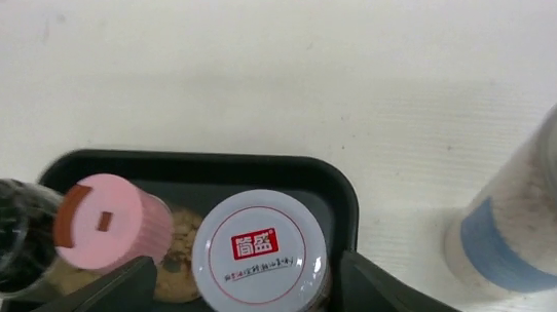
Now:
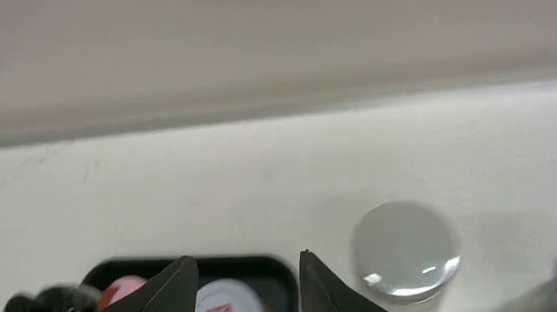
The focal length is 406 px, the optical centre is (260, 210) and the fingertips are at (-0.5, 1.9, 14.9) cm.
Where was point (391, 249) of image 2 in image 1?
out of view
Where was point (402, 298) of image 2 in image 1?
out of view
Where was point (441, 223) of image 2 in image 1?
out of view
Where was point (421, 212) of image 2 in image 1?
out of view
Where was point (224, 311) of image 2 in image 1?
[263, 240]
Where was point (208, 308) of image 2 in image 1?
[236, 233]
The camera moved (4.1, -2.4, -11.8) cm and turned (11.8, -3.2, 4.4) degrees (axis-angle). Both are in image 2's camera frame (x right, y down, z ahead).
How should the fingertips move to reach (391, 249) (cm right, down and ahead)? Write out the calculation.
Match in image 1: out of view, so can't triangulate
Depth by eye ~ 22.5 cm
Right of the camera = (x - centre x) * depth / focal length = (391 - 260) * 22.5 / 406 = 7.3 cm
Down from the camera = (y - centre y) * depth / focal length = (249 - 210) * 22.5 / 406 = 2.2 cm
From the fingertips = (right, down, depth) - fingertips = (7.3, 2.2, 22.5) - (-0.5, 1.9, 14.9) = (7.8, 0.3, 7.6) cm
Between the fingers? no
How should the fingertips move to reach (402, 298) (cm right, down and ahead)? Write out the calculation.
Match in image 1: out of view, so can't triangulate
Depth by eye ~ 21.9 cm
Right of the camera = (x - centre x) * depth / focal length = (402 - 260) * 21.9 / 406 = 7.7 cm
Down from the camera = (y - centre y) * depth / focal length = (298 - 210) * 21.9 / 406 = 4.7 cm
From the fingertips = (right, down, depth) - fingertips = (7.7, 4.7, 21.9) - (-0.5, 1.9, 14.9) = (8.2, 2.8, 7.0) cm
Between the fingers? no
